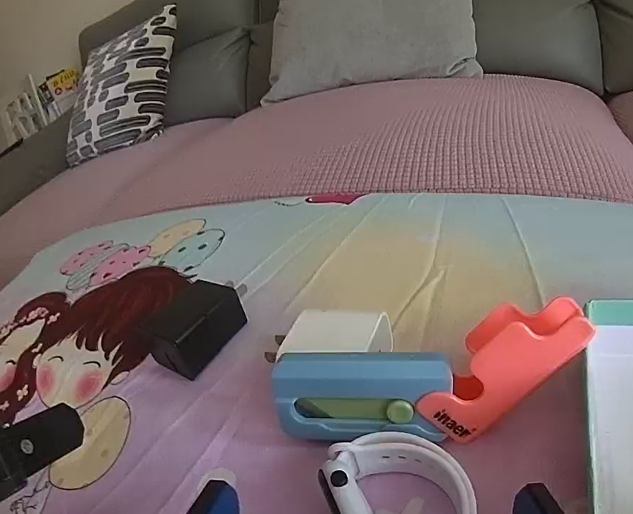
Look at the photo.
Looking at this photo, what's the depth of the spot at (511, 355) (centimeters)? 13.7 cm
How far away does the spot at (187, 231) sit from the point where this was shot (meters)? 0.395 m
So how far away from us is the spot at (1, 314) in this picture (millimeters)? 400 mm
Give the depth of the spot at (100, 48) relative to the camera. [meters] 1.103 m
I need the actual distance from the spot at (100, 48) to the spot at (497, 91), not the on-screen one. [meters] 1.108 m
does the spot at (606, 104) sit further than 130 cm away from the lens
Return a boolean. false
